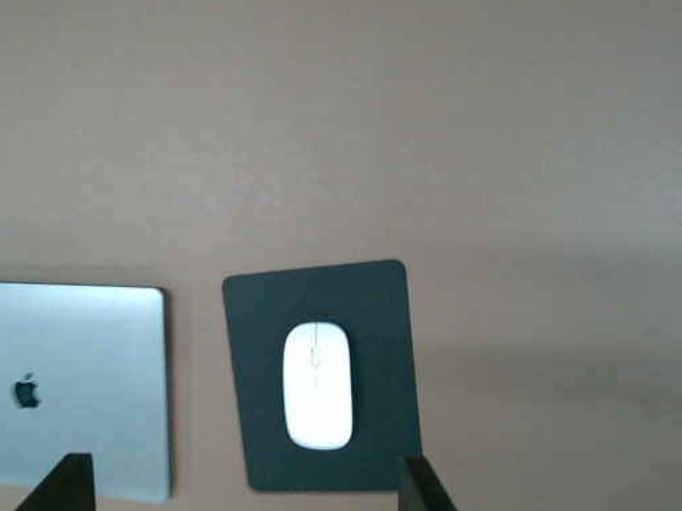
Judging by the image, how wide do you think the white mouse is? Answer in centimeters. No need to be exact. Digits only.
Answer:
6
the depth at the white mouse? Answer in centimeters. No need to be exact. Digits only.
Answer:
45
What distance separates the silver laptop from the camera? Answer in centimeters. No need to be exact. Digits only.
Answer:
52
